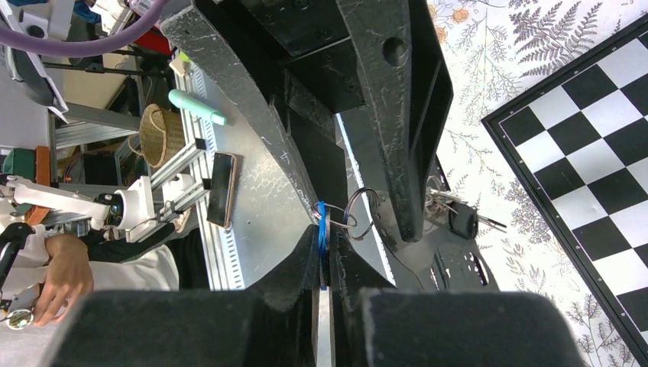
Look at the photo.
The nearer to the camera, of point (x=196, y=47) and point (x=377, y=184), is point (x=196, y=47).
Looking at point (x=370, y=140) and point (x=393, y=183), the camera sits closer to point (x=393, y=183).
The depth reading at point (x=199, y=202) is 81 centimeters.
